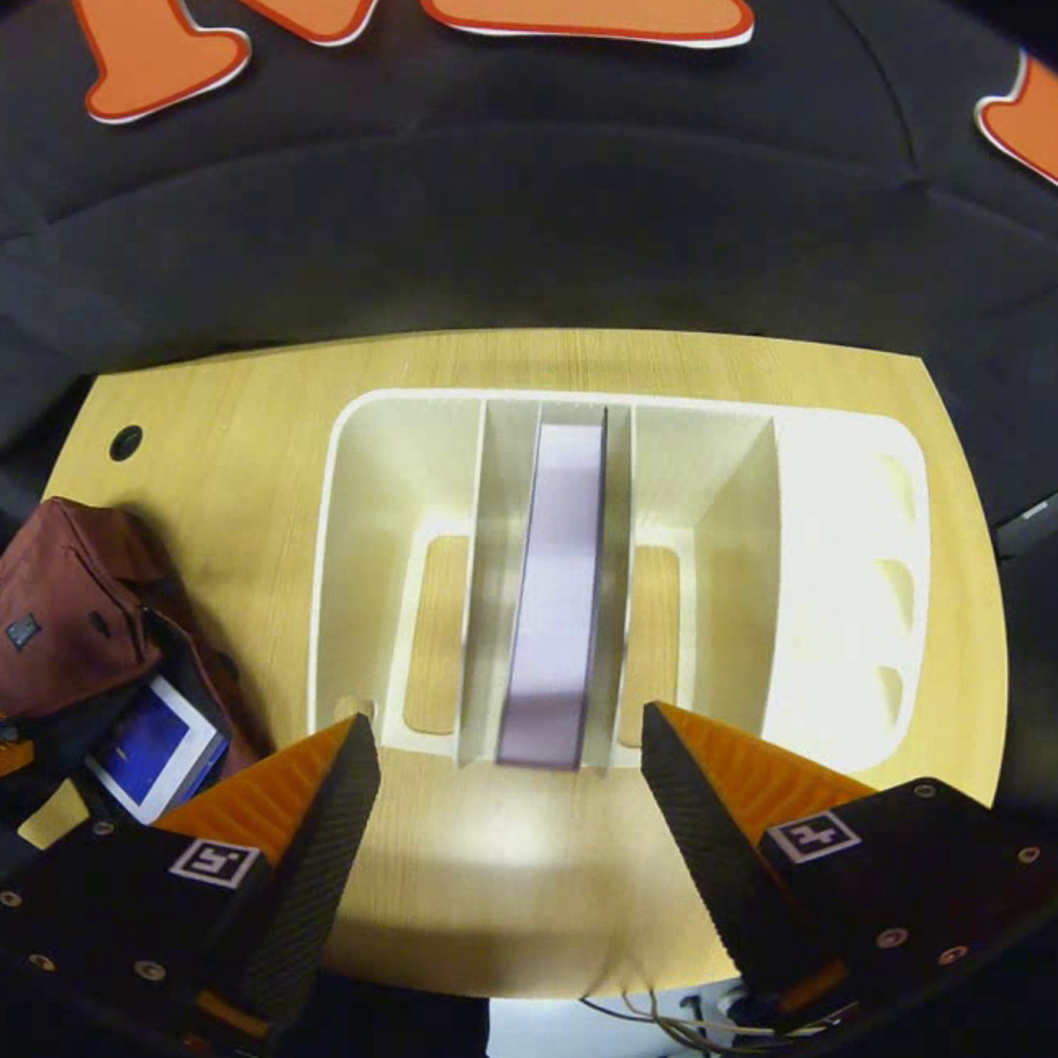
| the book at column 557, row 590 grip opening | 1.1 inches. |
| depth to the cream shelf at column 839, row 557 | 9.1 inches. |
